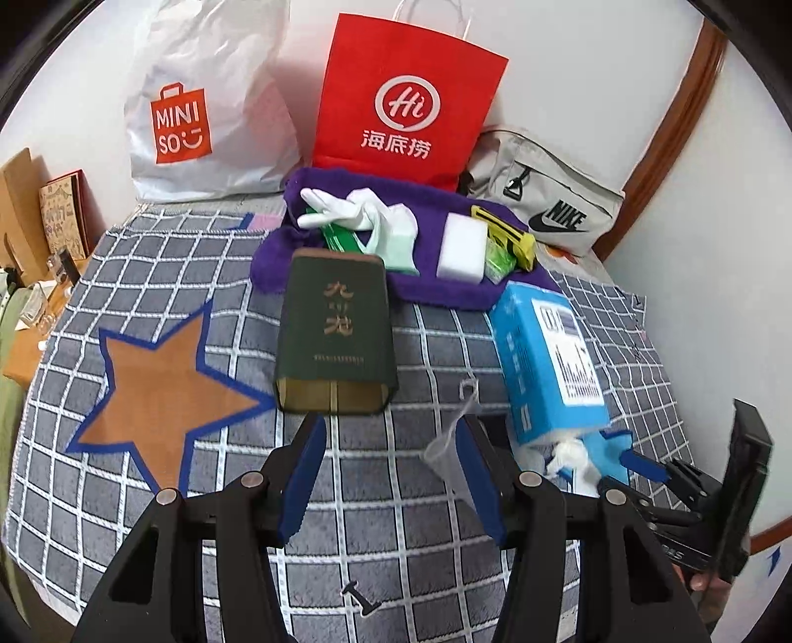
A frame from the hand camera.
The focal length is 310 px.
Moving the grey Nike pouch only sideways to close the gap with the white glove, does it go right or left?
[A] left
[B] right
[A] left
A vertical line starts at the photo's centre and slides sideways. To reach a side edge without ever crossing the grey Nike pouch, which way should it slide, left or right?
[A] right
[B] left
[B] left
